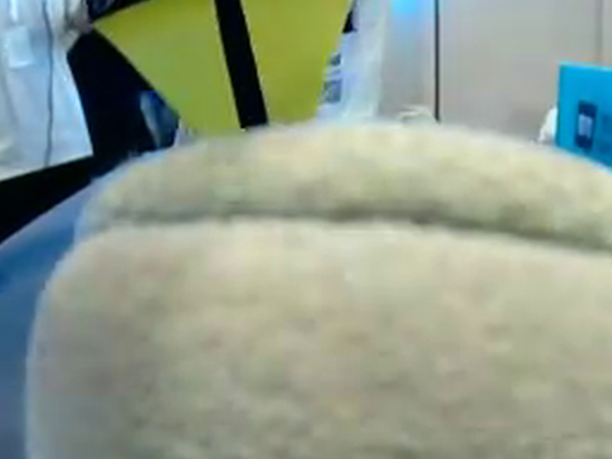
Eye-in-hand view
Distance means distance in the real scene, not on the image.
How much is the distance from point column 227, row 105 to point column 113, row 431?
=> about 51 mm
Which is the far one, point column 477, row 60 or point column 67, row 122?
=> point column 477, row 60
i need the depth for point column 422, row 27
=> about 1792 mm
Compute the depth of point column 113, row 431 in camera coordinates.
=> about 41 mm
